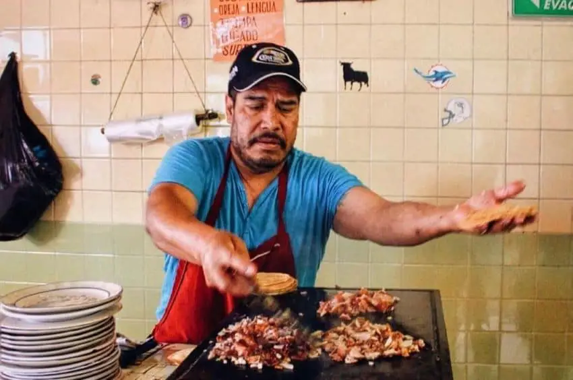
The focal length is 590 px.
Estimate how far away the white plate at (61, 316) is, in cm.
114.0
